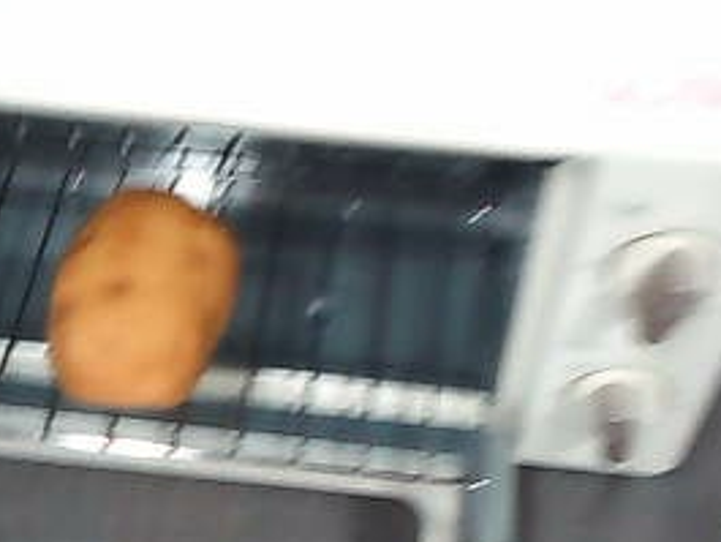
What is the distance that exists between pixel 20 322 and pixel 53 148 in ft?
0.385

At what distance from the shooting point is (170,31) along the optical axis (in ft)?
1.296

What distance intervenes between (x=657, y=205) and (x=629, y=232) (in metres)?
0.015

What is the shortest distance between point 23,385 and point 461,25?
23.4 cm

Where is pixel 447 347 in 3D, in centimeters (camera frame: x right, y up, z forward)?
(3.8, -3.3, 52.9)

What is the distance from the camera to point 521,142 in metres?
0.373

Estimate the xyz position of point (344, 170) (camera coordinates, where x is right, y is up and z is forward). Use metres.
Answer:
(-0.008, 0.048, 0.580)

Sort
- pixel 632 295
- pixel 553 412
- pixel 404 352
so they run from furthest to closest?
1. pixel 404 352
2. pixel 553 412
3. pixel 632 295

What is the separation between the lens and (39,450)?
50.4cm

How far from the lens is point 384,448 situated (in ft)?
1.638

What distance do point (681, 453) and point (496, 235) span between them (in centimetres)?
13.4

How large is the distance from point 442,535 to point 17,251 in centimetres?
22.1

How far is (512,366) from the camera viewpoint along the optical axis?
46.3cm

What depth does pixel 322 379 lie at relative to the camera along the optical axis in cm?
48.6

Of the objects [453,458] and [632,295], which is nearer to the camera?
[632,295]

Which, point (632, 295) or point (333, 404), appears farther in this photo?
point (333, 404)

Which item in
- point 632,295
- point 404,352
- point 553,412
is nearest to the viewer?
point 632,295

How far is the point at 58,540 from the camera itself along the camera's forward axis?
49.9 centimetres

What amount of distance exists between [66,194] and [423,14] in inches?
9.15

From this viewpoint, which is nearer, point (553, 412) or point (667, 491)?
point (553, 412)

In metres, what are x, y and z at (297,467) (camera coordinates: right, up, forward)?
(-0.026, -0.081, 0.502)

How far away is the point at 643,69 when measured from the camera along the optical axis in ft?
1.285

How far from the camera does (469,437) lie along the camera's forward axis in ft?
1.635
